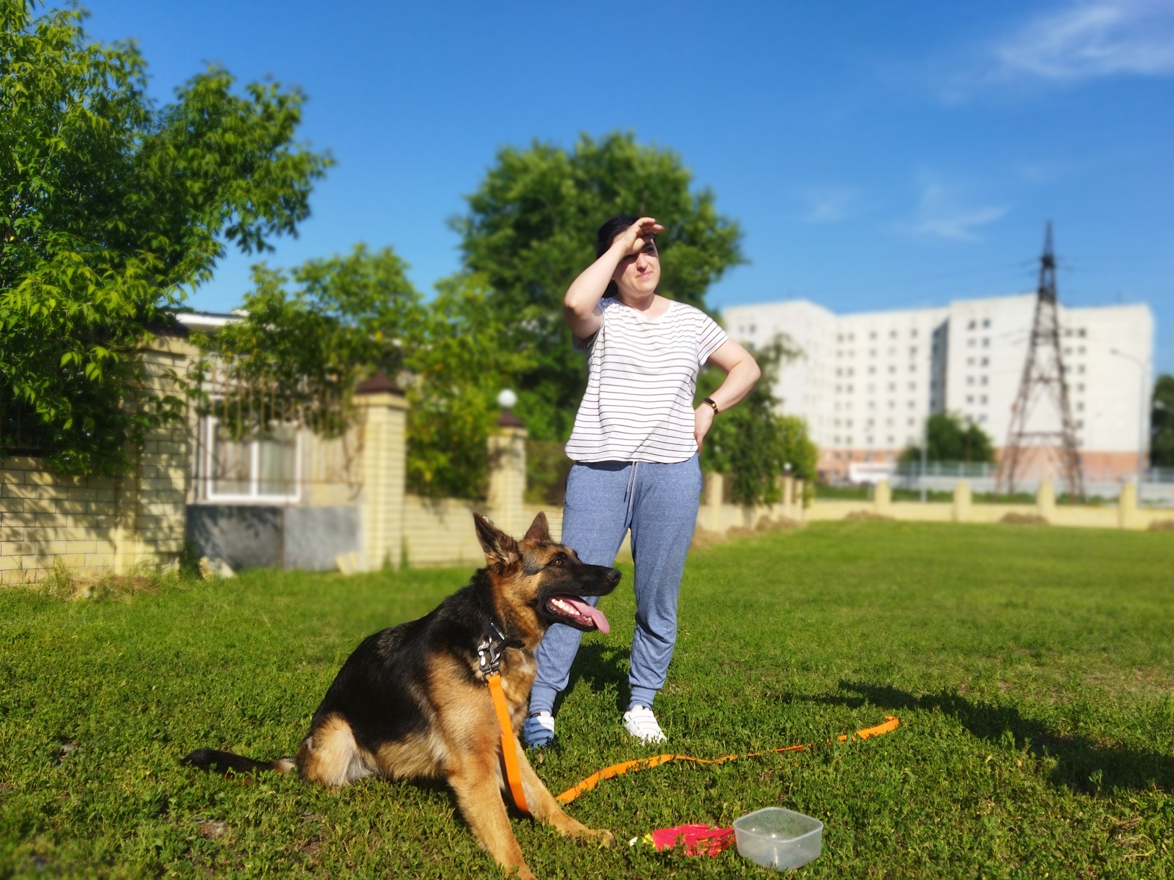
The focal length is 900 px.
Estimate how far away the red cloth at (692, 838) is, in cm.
304.7
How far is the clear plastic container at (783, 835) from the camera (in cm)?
290.6
